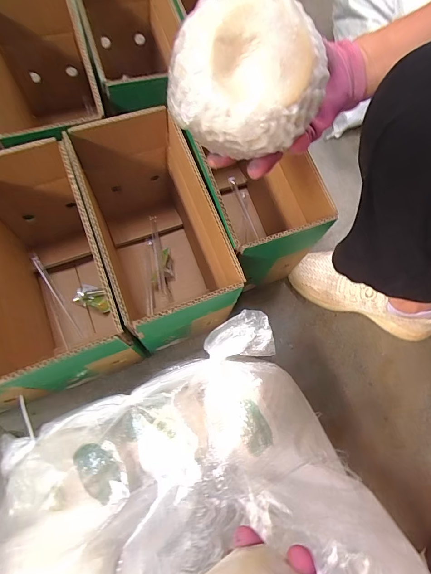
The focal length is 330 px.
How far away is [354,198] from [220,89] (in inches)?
20.76

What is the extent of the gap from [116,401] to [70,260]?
27.4cm

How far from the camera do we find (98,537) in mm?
365

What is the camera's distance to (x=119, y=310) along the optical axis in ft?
1.158

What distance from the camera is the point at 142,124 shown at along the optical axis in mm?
449

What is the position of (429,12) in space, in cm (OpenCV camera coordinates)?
(20.1, -25.8, 30.9)

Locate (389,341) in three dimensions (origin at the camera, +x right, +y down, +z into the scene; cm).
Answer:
(30.4, 9.5, 57.4)

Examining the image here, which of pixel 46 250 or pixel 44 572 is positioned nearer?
pixel 44 572

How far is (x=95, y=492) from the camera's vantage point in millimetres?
380

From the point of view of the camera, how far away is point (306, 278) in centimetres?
58.0

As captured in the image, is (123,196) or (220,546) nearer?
(220,546)

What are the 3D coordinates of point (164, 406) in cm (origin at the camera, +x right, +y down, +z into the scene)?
(-6.5, 15.2, 41.8)

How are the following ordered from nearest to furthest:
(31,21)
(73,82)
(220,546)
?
1. (220,546)
2. (31,21)
3. (73,82)

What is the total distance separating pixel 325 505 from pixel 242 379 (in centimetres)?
17.3

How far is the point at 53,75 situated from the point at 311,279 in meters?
0.608

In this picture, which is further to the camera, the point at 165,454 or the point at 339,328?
the point at 339,328

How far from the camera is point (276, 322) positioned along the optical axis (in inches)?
22.88

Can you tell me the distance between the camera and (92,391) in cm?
54.1

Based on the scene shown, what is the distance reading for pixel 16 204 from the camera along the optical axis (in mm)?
491

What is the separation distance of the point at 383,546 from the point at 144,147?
22.87 inches

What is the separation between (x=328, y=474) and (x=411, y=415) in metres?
0.217

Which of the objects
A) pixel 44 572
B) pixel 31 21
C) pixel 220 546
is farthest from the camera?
pixel 31 21

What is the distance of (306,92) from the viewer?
9.50 inches
